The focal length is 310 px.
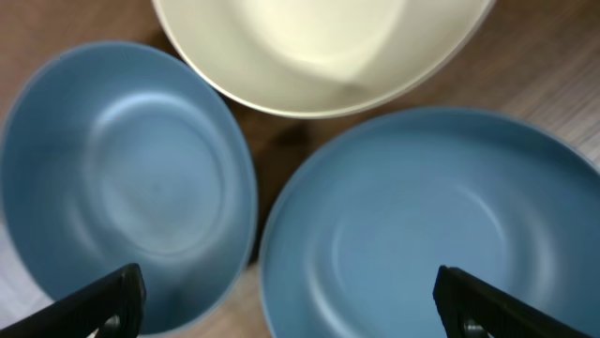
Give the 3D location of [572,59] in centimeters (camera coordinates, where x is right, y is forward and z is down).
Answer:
(17.0, 18.6, -6.7)

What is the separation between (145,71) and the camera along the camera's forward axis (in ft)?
0.713

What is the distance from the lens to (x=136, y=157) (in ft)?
0.825

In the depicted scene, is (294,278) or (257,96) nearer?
(257,96)

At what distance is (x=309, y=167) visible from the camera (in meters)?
0.177

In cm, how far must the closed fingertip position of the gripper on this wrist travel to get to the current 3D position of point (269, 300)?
11.0

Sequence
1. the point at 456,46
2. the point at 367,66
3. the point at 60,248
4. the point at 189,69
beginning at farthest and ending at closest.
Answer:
the point at 60,248 > the point at 367,66 > the point at 189,69 > the point at 456,46

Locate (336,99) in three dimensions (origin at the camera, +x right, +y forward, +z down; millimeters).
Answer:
(25, 197, -44)

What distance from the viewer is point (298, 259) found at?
226 mm

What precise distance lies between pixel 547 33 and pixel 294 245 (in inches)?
8.37

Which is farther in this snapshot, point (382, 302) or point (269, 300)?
point (382, 302)

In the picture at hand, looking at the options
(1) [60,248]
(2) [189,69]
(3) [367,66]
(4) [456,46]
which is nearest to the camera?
(4) [456,46]

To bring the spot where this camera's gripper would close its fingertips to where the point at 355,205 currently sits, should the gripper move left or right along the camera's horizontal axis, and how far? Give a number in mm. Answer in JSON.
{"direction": "right", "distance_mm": 42}

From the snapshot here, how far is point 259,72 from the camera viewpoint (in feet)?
0.686

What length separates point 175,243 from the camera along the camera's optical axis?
25.1cm

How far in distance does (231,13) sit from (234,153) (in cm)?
10.1

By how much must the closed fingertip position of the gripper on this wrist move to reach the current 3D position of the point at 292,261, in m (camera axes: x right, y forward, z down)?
(-0.003, 0.125, 0.033)

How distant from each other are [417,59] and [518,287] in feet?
0.537

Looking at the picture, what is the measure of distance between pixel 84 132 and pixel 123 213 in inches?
2.94

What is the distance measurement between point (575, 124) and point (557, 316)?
0.119m

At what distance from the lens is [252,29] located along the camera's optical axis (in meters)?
0.223

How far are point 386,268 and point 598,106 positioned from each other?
0.167 meters

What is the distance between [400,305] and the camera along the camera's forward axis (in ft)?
0.717

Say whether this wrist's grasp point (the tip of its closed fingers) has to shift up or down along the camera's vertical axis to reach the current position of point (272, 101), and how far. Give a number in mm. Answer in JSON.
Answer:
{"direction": "up", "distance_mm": 75}

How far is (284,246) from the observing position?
8.07 inches

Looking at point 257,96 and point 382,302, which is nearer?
point 257,96

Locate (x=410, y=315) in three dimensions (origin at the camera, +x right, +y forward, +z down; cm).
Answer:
(8.1, 21.8, 10.7)
